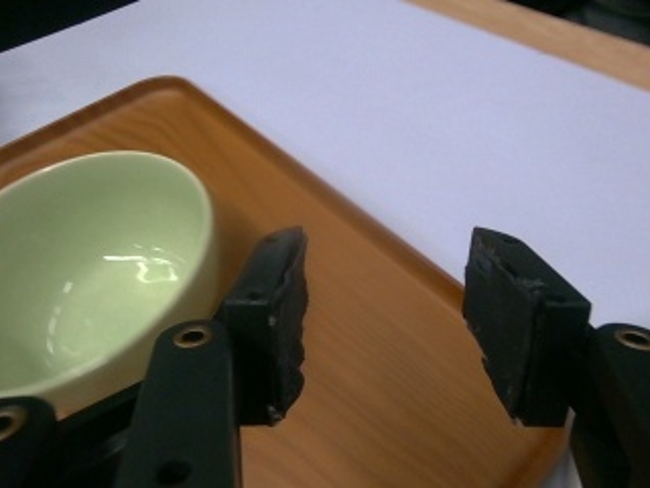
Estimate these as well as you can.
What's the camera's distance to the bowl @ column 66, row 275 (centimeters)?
24.2 cm
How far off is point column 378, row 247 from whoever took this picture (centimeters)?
24.5 cm
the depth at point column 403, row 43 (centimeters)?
38.6 cm
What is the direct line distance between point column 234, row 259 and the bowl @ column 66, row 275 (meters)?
0.089 m
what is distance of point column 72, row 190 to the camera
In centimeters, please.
22.6 cm
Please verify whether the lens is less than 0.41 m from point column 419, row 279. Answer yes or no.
yes
